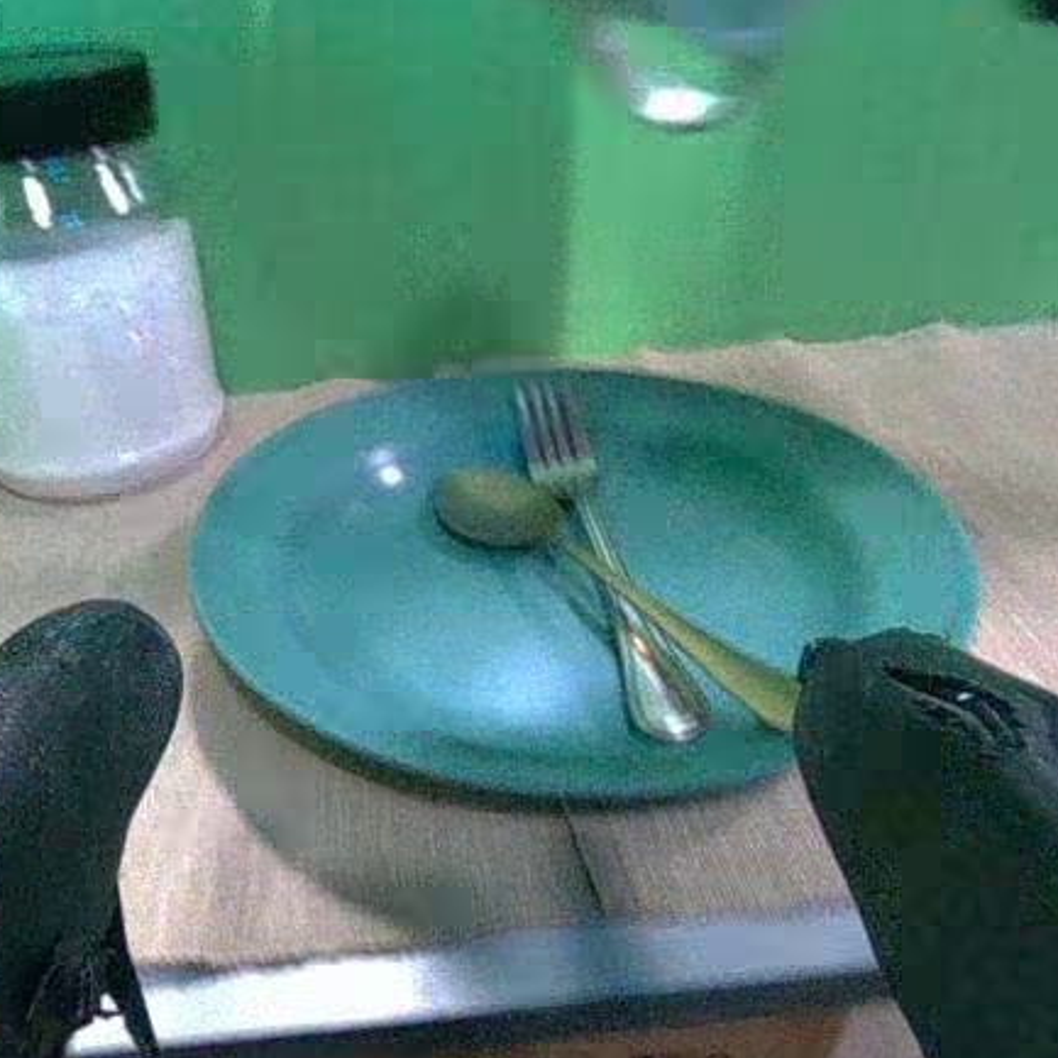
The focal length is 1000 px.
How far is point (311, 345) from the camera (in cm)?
46.1
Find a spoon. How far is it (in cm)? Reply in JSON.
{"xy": [487, 507], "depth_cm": 31.9}
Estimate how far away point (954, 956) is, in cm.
7.4
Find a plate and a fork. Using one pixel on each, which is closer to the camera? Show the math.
Plate: at (455, 660), depth ~ 28.1 cm
Fork: at (668, 707), depth ~ 25.4 cm
Comparison: 25.4 < 28.1
Answer: fork
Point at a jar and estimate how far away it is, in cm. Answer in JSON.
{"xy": [54, 255], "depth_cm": 34.6}
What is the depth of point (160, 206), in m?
0.38
